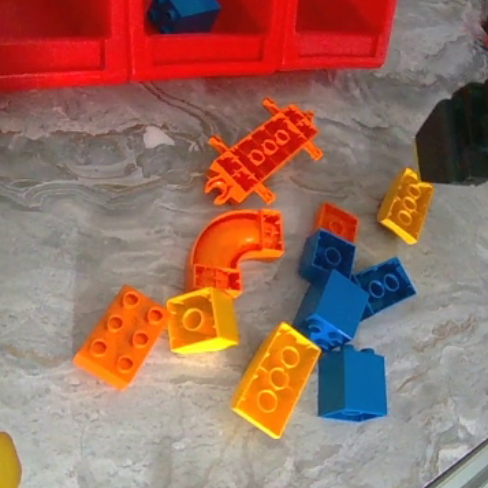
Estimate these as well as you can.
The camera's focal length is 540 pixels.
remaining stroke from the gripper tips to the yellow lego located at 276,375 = 19.5 centimeters
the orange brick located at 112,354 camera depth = 28.4 centimeters
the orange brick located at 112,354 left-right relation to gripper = left
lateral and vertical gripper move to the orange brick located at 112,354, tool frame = 9.0 centimeters left and 9.6 centimeters down
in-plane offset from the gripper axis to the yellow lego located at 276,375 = 0.3 centimeters left and 13.2 centimeters down
